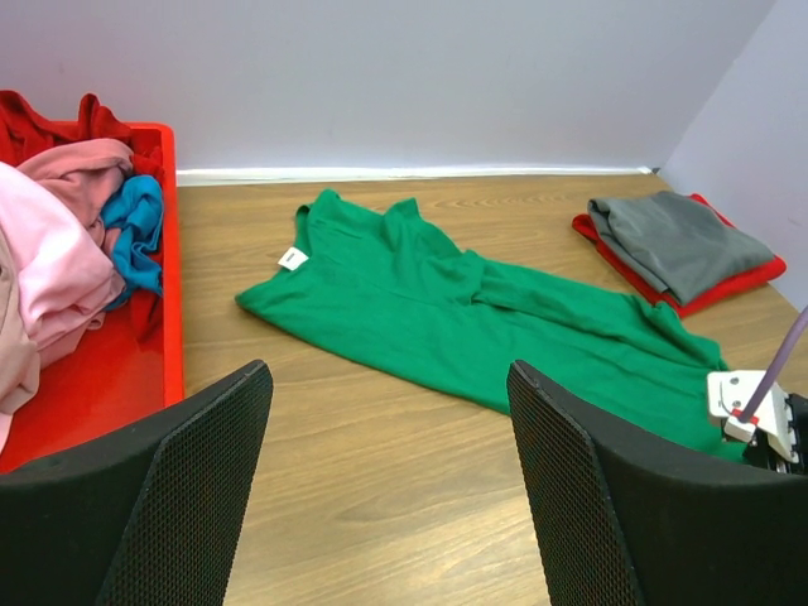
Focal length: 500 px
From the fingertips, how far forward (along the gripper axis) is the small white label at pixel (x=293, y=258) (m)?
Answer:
0.330
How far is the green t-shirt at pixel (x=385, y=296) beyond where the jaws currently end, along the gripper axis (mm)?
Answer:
295
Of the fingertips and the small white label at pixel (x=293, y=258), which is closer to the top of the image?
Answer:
The small white label at pixel (x=293, y=258)
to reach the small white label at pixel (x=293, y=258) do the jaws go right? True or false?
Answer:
False
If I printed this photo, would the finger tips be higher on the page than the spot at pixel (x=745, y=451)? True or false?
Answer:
True
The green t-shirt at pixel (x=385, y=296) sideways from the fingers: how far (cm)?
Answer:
left: 1.8
